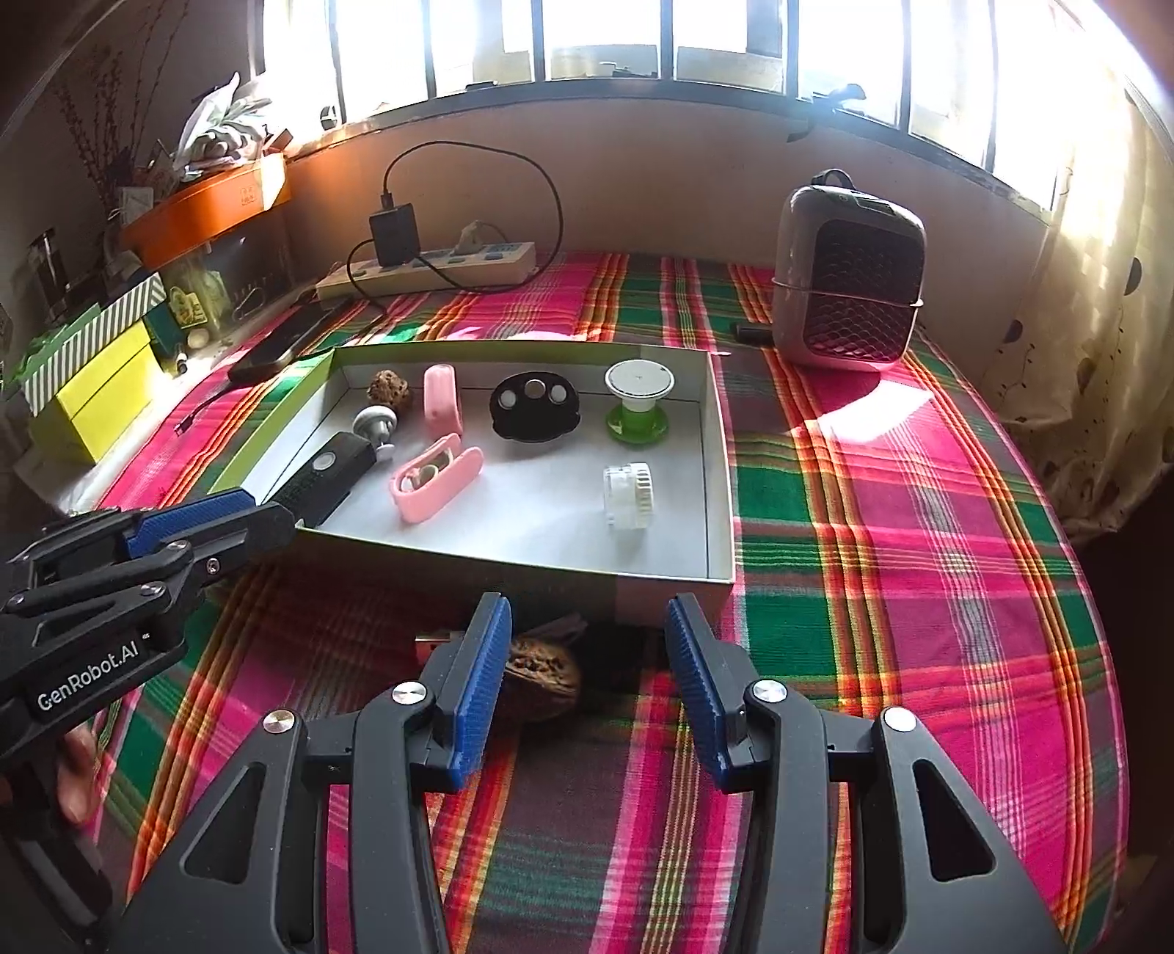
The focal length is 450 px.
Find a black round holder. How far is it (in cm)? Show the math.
Position in the image: (534, 404)
Edges: (489, 409), (579, 405)
Size in the image = √((579 − 489)² + (409 − 405)²) = 90 px
Real size ≈ 4.7 cm
Depth = focal length × real size ÷ size in the image = 450 × 4.7 ÷ 90 = 23.5 cm
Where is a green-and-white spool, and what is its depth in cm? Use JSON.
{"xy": [637, 401], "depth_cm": 21.0}
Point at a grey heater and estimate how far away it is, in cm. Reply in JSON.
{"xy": [844, 279], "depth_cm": 23.4}
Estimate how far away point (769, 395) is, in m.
0.27
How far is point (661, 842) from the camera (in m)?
0.11
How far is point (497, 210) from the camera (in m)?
0.46
